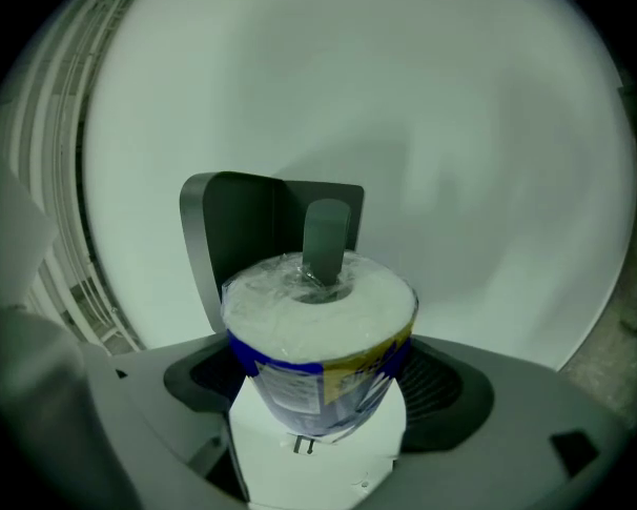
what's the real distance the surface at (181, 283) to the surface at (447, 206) roughly 0.421 metres
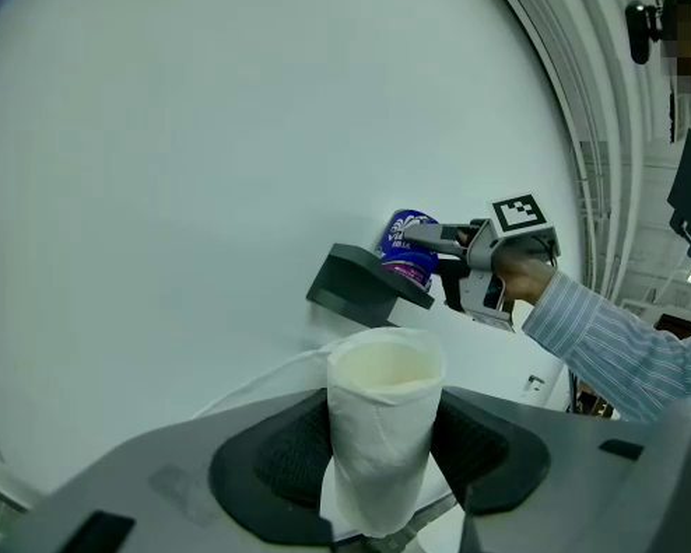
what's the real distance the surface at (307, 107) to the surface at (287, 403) roughly 0.367 metres
